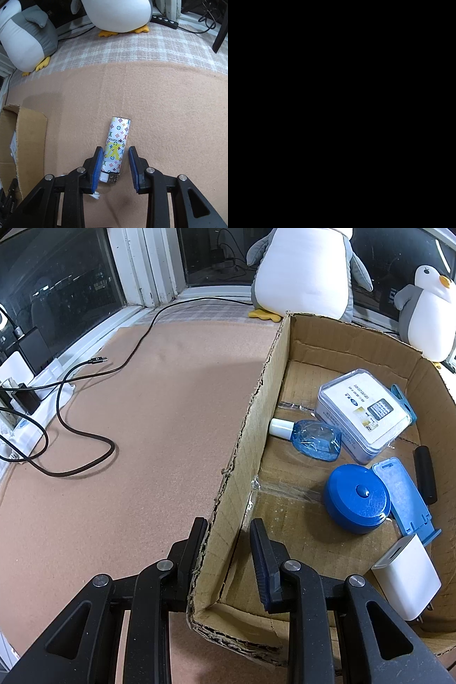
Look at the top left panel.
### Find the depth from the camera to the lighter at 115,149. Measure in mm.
Looks like 116 millimeters.

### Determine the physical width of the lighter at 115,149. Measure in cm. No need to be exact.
2 centimeters, roughly.

